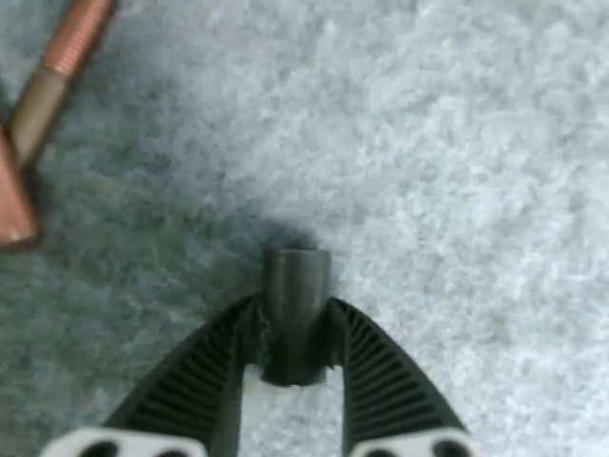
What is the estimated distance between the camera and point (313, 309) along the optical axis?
10.4 cm

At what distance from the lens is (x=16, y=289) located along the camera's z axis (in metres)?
0.11

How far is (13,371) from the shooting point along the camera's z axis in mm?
112

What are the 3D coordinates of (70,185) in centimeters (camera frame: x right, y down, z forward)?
(-6.5, -1.2, 11.4)

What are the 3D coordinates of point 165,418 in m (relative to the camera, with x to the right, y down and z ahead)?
(-0.028, 0.035, 0.081)

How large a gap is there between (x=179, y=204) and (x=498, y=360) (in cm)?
10.0

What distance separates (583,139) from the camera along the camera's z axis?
126 mm

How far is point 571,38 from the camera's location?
4.96 inches

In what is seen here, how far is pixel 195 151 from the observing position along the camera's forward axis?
0.382 feet

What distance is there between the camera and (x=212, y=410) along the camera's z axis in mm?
84

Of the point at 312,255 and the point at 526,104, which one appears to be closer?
the point at 312,255

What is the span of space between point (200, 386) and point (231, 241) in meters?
0.04

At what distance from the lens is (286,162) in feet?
0.39

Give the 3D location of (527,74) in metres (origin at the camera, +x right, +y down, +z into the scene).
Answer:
(0.061, -0.044, 0.124)

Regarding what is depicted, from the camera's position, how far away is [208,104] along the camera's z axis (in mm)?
117

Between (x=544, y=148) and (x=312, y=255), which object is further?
(x=544, y=148)

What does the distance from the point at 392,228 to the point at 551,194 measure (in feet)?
0.16

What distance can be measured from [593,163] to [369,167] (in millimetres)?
66

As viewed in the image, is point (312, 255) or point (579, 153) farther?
point (579, 153)

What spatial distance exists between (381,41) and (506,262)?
7.2 centimetres

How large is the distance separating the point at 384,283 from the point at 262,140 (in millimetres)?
52
